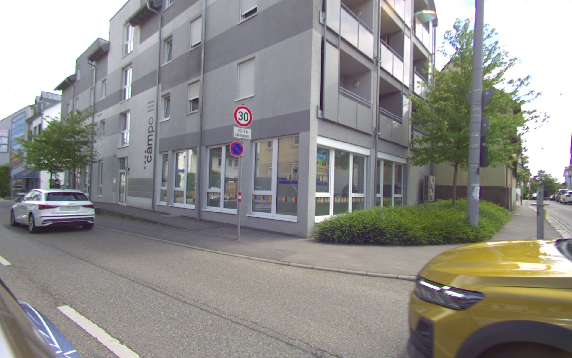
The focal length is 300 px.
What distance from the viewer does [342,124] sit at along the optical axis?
999 centimetres

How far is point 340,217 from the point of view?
1036cm

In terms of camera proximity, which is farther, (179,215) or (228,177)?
(179,215)

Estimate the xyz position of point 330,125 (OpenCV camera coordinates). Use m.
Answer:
(1.58, -1.65, 9.58)

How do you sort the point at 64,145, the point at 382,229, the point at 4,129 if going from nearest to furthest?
the point at 382,229 → the point at 64,145 → the point at 4,129

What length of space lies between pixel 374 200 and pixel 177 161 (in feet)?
31.1

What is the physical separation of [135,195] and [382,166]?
13.5 m

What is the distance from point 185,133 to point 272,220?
6.59 meters

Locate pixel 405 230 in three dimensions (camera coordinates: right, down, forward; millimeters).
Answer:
(3269, 1347, 7856)

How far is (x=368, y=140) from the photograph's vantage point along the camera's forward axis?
11.5 m

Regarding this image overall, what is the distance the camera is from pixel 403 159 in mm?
14372

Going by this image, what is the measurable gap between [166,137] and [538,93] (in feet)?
53.2

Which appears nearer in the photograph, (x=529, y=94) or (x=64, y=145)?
(x=529, y=94)

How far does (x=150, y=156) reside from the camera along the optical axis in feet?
52.3

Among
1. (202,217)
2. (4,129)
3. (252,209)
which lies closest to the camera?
(252,209)

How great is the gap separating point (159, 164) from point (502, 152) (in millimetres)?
14904

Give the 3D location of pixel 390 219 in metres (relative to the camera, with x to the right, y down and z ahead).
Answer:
(3.00, 1.12, 8.22)

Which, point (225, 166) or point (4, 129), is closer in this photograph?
point (225, 166)

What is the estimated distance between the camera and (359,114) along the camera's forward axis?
10.8 m

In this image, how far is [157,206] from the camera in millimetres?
15178

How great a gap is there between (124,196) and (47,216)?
1019 centimetres

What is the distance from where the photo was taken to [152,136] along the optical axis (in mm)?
15911

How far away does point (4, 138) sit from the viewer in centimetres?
4246
